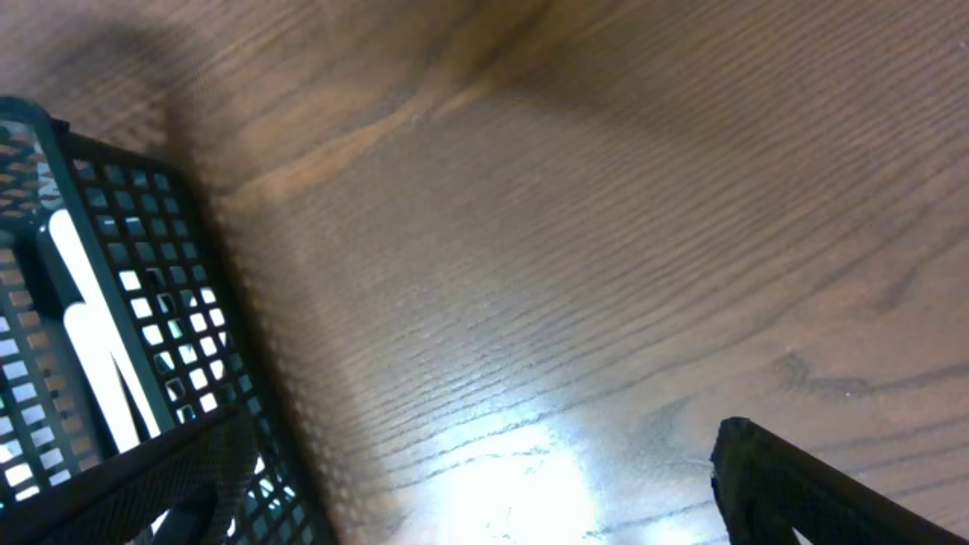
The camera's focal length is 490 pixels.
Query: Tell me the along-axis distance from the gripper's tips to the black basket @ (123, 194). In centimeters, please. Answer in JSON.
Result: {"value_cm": 14.1}
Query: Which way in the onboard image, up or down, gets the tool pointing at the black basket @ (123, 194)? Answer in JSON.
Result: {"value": "up"}
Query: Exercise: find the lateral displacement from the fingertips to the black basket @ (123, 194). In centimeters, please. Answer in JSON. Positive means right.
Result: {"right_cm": -16.2}
